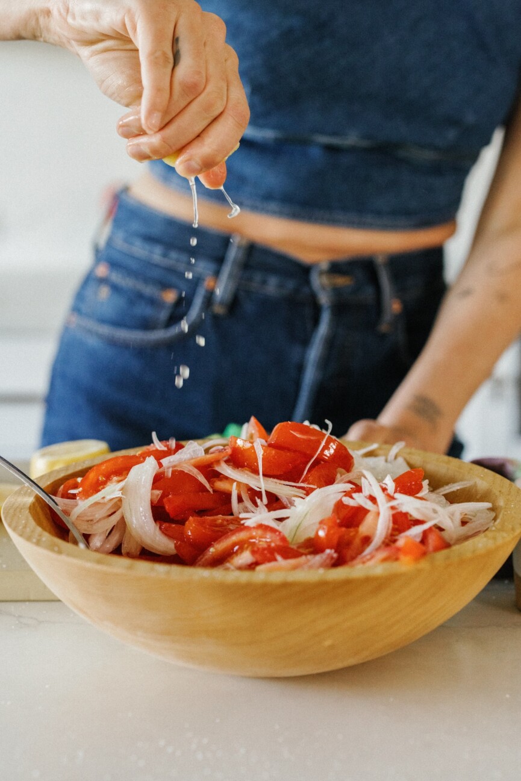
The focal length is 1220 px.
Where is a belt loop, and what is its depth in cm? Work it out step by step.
Location: (229, 274)
Edges: (217, 314), (241, 236)
Size in the image = √((241 − 217)² + (314 − 236)²) = 82 px
Physical size ≈ 6.7 cm
Depth = focal length × physical size / size in the image = 1220 × 6.7 / 82 = 99.7 cm
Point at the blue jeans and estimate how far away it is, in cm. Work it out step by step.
Location: (229, 335)
Edges: (58, 351), (433, 316)
Size in the image = √((433 − 58)² + (351 − 316)²) = 377 px
Physical size ≈ 31.5 cm
Depth = focal length × physical size / size in the image = 1220 × 31.5 / 377 = 101.9 cm
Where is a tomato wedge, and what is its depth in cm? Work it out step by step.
Location: (240, 544)
Edges: (195, 562), (278, 530)
Size in the image = √((278 − 195)² + (562 − 530)²) = 89 px
Physical size ≈ 4.8 cm
Depth = focal length × physical size / size in the image = 1220 × 4.8 / 89 = 65.8 cm
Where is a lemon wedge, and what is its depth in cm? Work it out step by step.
Location: (65, 454)
Edges: (29, 466), (106, 443)
Size in the image = √((106 − 29)² + (466 − 443)²) = 80 px
Physical size ≈ 5.8 cm
Depth = focal length × physical size / size in the image = 1220 × 5.8 / 80 = 88.5 cm
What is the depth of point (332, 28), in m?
0.968
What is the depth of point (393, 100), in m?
0.994
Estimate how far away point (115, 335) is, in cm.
102.9
